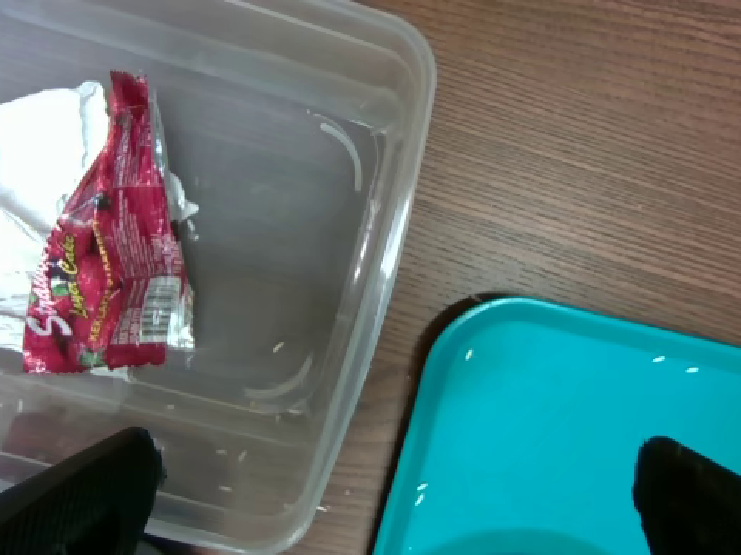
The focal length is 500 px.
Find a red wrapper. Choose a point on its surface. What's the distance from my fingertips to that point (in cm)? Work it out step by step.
Where the fingertips would meet: pixel (393, 456), depth ≈ 9.5 cm
Red wrapper: pixel (110, 299), depth ≈ 22.4 cm
Forward = object depth - fingertip depth = 22.4 - 9.5 = 12.9 cm
Right of the fingertips ≈ -12.8 cm
Down from the fingertips ≈ -2.4 cm
Straight-line distance = √(forward² + right² + down²) = √(12.9² + (-12.8)² + (-2.4)²) = 18.3 cm
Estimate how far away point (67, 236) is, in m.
0.210
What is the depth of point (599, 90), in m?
0.268
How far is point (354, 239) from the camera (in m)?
0.264
